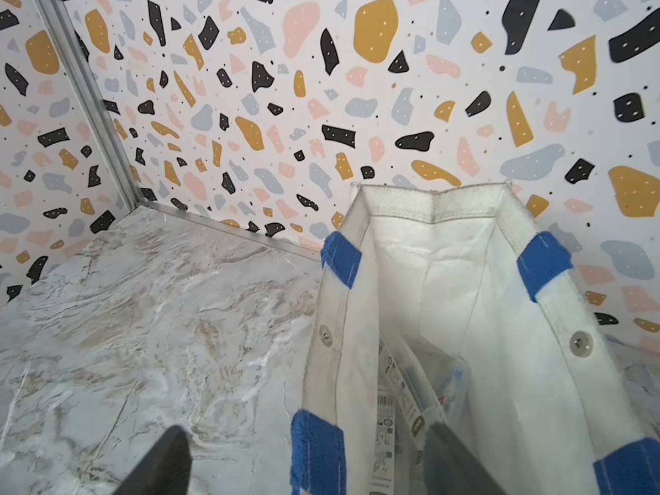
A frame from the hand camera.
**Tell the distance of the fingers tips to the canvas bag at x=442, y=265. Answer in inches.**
About 12.0 inches.

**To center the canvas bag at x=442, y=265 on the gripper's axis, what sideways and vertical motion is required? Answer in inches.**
5.2 inches to the right / 4.1 inches down.

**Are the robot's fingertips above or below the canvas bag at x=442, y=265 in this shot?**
Below.

